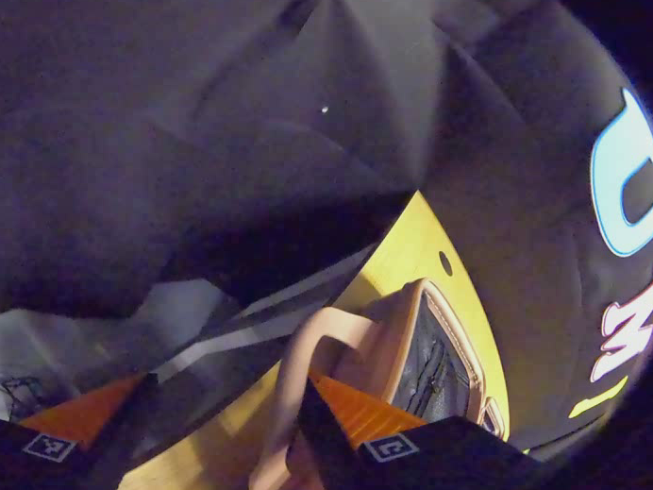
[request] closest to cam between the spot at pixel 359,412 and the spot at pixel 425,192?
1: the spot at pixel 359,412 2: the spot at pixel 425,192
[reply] 1
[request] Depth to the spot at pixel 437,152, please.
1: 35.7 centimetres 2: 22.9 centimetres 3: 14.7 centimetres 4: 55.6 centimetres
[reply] 4
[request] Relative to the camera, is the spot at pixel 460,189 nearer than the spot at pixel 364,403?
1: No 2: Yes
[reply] 1
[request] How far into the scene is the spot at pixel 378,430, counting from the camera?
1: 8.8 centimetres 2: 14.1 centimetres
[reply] 1
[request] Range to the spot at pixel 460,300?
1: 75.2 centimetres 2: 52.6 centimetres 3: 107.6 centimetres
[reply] 2
